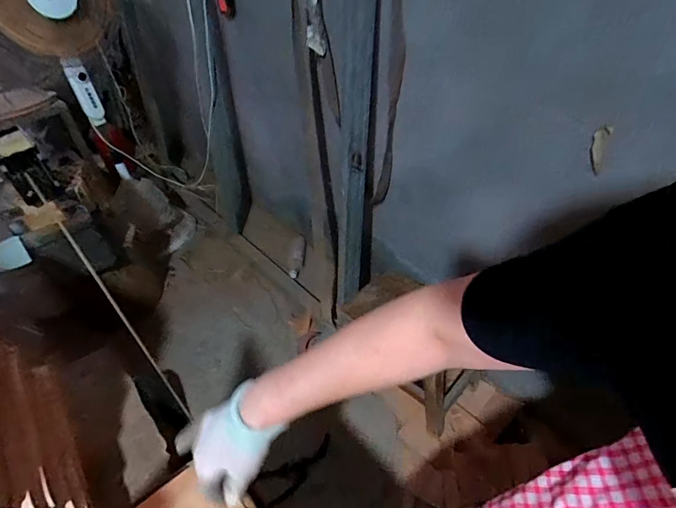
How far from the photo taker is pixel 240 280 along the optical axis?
1660mm

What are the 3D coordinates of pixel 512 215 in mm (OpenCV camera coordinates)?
(357, -78, 833)

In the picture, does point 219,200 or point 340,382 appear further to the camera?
point 219,200

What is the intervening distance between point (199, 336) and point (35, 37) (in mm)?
1139

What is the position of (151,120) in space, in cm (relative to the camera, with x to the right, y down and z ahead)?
(-101.6, -72.9, 221.4)

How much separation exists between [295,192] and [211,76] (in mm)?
553

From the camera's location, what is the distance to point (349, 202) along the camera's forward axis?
1016 mm

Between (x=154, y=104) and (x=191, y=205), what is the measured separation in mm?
574

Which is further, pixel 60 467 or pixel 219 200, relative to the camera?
pixel 219 200

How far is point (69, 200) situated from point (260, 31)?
0.81 meters

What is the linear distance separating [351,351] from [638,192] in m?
0.65

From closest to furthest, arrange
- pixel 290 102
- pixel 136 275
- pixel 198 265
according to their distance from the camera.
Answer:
pixel 290 102 → pixel 136 275 → pixel 198 265

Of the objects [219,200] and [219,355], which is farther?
[219,200]

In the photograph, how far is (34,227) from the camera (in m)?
1.18

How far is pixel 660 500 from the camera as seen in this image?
16.38 inches

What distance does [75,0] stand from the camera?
129.8cm

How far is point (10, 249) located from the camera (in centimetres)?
145.8

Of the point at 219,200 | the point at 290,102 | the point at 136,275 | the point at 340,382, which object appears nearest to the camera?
the point at 340,382

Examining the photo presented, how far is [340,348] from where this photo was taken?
425 millimetres

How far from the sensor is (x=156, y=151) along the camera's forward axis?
252.5 cm

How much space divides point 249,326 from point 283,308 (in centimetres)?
13.6

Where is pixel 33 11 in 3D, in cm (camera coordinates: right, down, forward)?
(-95.9, -76.3, 128.0)

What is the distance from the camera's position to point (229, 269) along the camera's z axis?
1.70 metres
